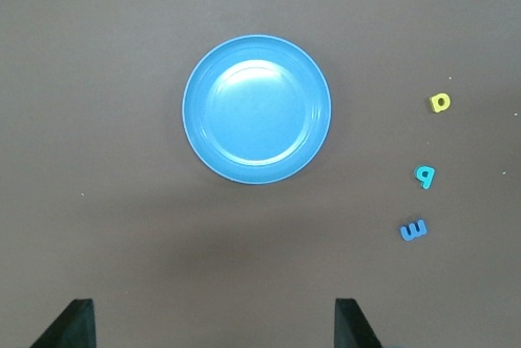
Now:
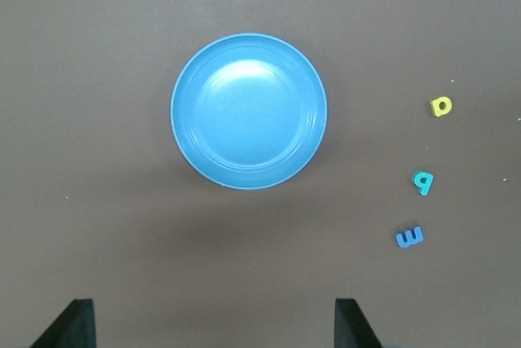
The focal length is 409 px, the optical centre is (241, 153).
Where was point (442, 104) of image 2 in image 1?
[441, 100]
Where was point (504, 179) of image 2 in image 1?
[503, 172]
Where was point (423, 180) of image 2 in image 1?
[425, 174]
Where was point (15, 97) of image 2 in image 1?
[34, 98]
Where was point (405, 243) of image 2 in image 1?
[410, 236]
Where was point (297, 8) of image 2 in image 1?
[301, 12]
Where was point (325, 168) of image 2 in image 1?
[330, 164]
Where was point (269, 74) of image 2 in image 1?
[275, 73]
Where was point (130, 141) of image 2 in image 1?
[143, 139]
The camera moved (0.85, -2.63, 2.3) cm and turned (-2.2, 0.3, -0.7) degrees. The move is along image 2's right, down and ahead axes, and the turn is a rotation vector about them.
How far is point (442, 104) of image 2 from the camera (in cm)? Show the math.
Same point in image 1: (441, 100)
Lens distortion: small
Without the rotation = (441, 100) rotated by (2.2, -0.3, 0.7) degrees = (440, 87)
Parallax in y = 87 - 104 = -17 px
Pixels from centre = 87 - 153 = -66 px
Depth = (focal length * move down - pixels from centre * move ahead) / parallax = (409 * (-2.63) - (-66) * 2.3) / (-17) = (-1075.67 - (-151.8)) / (-17) = -923.87 / (-17) = 54.3 cm
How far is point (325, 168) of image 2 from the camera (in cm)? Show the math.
Same point in image 1: (330, 164)
Lens distortion: small
Without the rotation = (330, 164) rotated by (2.2, -0.3, 0.7) degrees = (328, 149)
Parallax in y = 149 - 168 = -19 px
Pixels from centre = 149 - 153 = -4 px
Depth = (focal length * move down - pixels from centre * move ahead) / parallax = (409 * (-2.63) - (-4) * 2.3) / (-19) = (-1075.67 - (-9.2)) / (-19) = -1066.47 / (-19) = 56.1 cm
